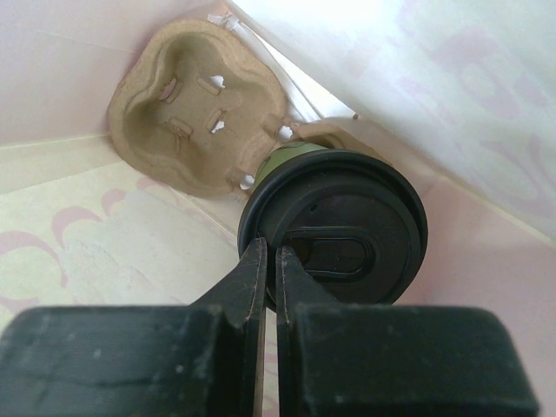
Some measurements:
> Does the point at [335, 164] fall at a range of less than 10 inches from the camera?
yes
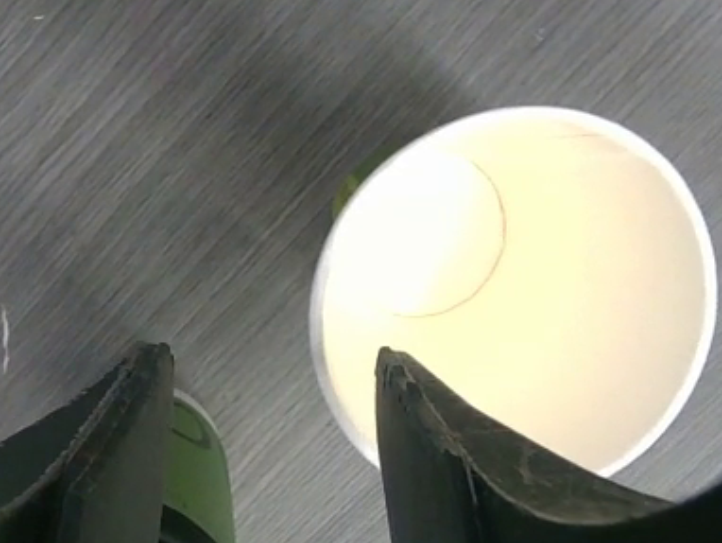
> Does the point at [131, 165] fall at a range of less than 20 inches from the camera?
yes
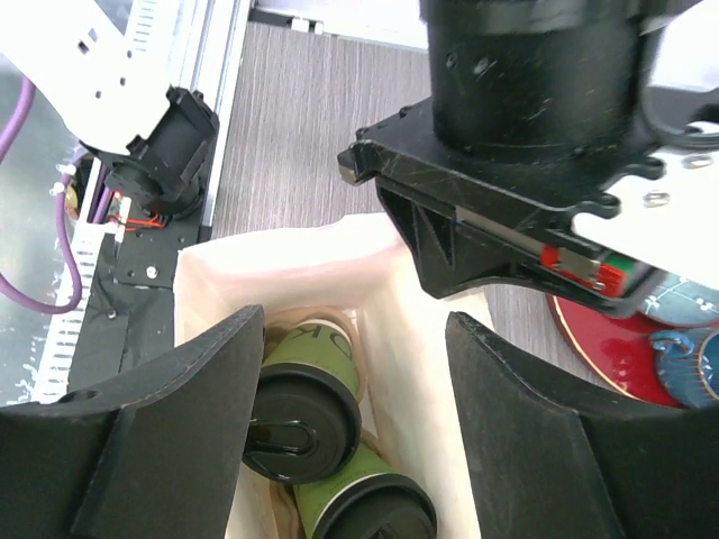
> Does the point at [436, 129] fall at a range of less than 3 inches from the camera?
no
